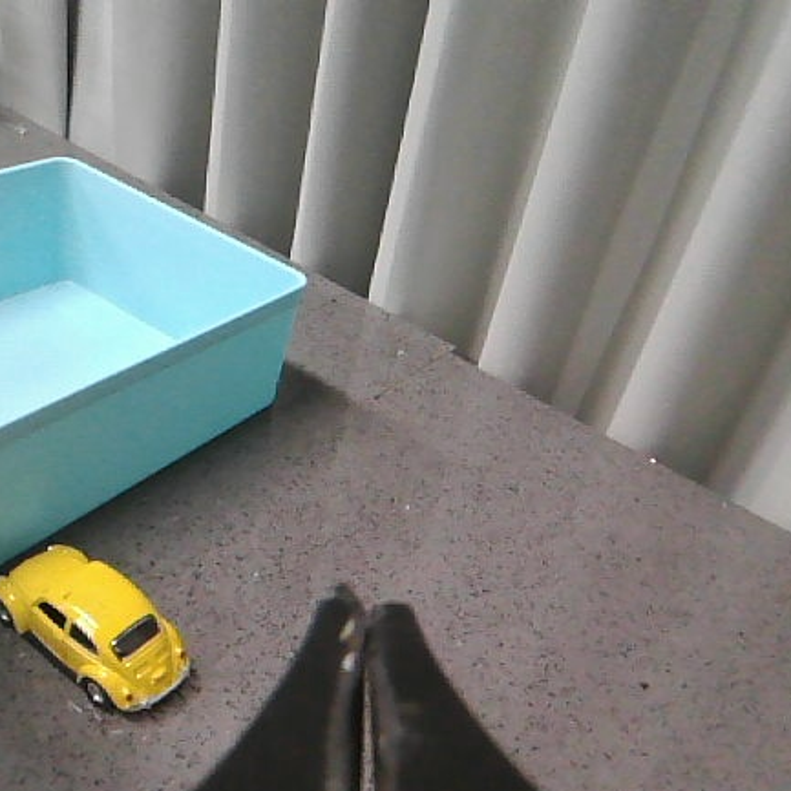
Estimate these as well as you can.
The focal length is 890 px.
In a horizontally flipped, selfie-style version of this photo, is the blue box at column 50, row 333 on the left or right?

right

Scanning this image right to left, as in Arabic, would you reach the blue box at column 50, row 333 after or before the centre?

after

